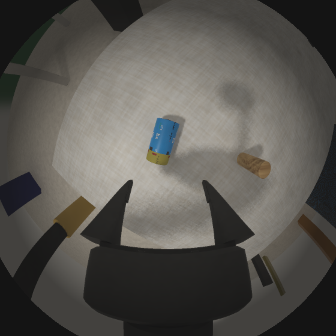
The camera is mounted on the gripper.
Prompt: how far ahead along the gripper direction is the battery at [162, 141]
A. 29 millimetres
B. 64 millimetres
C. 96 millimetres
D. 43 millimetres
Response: D.

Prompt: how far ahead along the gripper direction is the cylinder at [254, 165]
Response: 8 millimetres

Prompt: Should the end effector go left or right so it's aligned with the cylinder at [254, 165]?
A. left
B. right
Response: B.

